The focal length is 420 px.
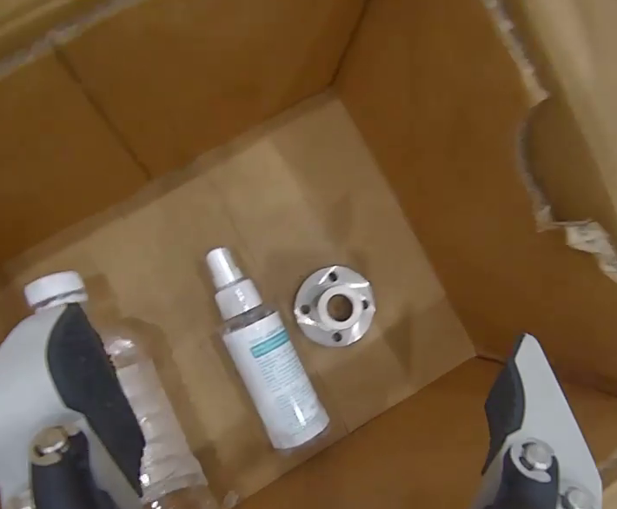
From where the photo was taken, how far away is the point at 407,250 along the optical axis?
30.7cm

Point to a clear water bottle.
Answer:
(171, 457)

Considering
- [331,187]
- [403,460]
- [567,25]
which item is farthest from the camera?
[331,187]

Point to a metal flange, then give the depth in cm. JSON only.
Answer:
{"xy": [334, 305], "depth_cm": 28.6}

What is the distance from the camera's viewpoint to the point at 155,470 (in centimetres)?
23.5

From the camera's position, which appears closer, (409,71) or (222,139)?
(409,71)

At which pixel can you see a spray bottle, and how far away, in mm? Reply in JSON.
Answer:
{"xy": [268, 366], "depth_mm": 243}

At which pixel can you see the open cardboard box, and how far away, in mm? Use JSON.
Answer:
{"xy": [196, 74], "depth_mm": 199}

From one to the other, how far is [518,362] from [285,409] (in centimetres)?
16.7

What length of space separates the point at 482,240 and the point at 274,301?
140 millimetres

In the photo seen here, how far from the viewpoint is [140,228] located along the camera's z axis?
0.925ft

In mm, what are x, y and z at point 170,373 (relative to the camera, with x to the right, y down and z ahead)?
(-95, 82, 277)

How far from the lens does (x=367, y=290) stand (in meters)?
0.287

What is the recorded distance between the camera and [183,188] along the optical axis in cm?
28.8

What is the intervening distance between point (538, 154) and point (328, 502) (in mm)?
202

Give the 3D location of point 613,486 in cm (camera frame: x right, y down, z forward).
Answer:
(11.1, 8.3, 13.6)

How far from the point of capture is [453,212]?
24.8 cm

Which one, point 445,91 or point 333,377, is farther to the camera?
point 333,377

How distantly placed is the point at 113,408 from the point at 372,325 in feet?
0.730

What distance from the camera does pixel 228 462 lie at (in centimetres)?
26.9

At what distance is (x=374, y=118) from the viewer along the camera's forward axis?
0.918 ft
